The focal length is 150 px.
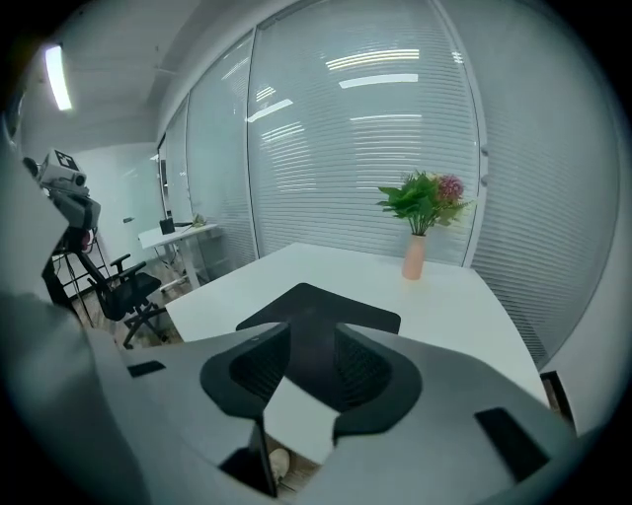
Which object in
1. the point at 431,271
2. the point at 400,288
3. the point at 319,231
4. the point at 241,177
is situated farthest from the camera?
the point at 241,177

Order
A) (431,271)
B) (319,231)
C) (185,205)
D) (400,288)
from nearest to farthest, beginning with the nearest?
(400,288) → (431,271) → (319,231) → (185,205)

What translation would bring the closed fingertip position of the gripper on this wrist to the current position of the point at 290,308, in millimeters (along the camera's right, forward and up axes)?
(-51, 223, -81)

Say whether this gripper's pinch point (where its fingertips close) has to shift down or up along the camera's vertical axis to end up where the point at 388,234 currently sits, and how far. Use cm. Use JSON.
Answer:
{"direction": "up", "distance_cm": 11.9}

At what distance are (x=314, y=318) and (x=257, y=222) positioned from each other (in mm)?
795

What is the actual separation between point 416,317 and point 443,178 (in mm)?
356

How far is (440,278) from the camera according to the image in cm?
39.8

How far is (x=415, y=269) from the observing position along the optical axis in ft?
1.300

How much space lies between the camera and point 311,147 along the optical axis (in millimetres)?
607

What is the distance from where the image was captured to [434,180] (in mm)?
307

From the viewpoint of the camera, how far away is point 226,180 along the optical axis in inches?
37.09

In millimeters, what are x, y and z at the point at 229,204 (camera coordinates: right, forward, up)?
(-647, 1003, 344)

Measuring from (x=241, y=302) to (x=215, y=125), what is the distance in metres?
1.384

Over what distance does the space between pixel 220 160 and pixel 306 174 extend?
79.4cm

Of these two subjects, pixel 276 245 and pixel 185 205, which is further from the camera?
pixel 185 205

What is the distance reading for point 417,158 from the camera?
1.429ft

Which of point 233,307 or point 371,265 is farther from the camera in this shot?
point 371,265

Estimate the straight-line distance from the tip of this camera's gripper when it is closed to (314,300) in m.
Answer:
0.255

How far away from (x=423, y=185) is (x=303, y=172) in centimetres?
53.4

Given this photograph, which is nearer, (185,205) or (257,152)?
(257,152)

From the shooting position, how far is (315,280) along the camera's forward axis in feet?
1.444

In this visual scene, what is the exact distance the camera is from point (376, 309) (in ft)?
1.022

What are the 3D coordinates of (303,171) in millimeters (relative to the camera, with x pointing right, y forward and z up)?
(-59, 663, 380)

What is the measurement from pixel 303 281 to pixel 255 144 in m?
0.845

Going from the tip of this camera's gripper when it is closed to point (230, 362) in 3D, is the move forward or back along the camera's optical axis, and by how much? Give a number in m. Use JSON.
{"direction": "back", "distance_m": 0.052}

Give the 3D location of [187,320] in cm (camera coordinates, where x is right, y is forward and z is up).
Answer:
(-30.8, 27.1, -16.7)

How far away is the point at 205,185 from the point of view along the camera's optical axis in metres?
1.118
